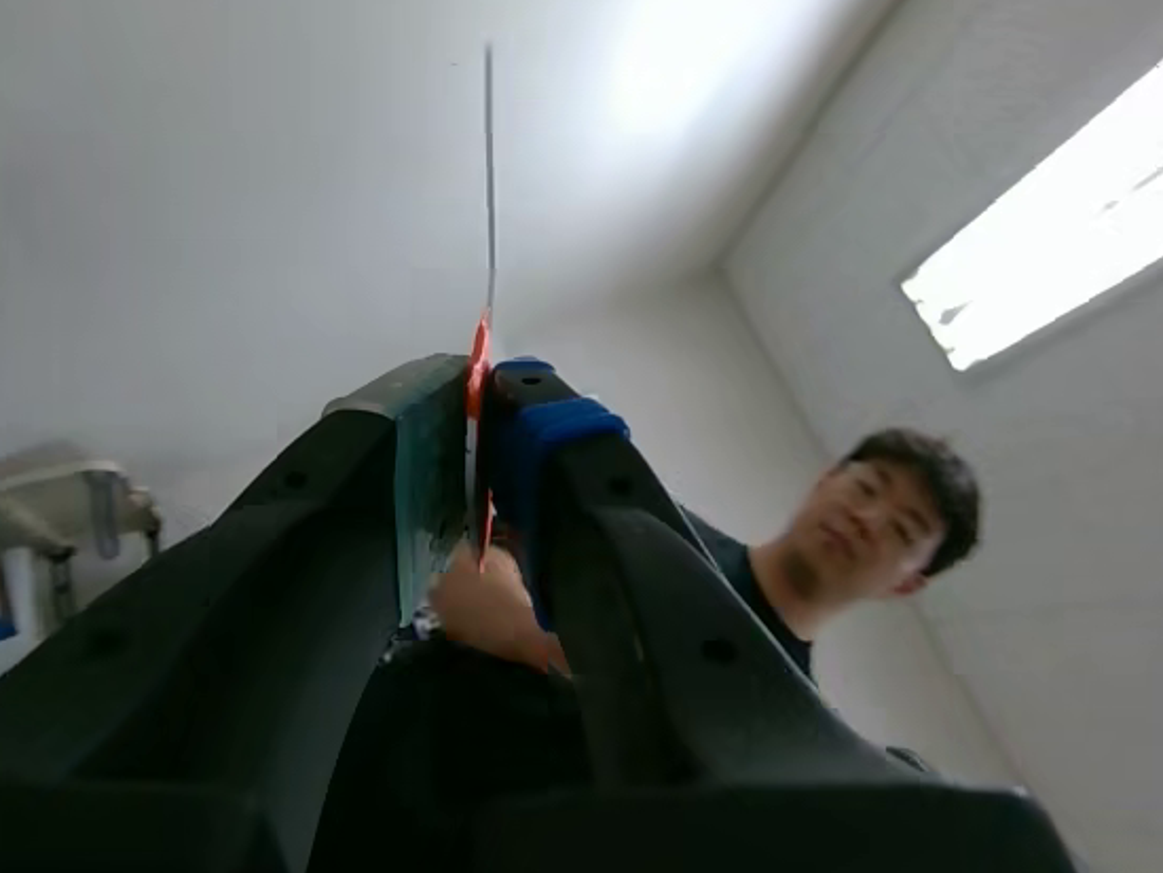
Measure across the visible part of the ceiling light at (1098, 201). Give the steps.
Actual size ≈ 25.0 cm
Opposite edges: (1056, 151), (1151, 264)
Size in pixels = √((1151 − 1056)² + (264 − 151)²) = 148 px
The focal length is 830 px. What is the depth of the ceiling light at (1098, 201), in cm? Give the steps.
Distance = focal length × actual size / size in pixels = 830 × 25.0 / 148 = 140.2 cm
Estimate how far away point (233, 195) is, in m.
1.341
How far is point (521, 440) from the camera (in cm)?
10.7
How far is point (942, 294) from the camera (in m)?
1.830
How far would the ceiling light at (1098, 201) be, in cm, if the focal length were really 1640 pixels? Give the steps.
Distance = focal length × actual size / size in pixels = 1640 × 25.0 / 148 = 277.0 cm
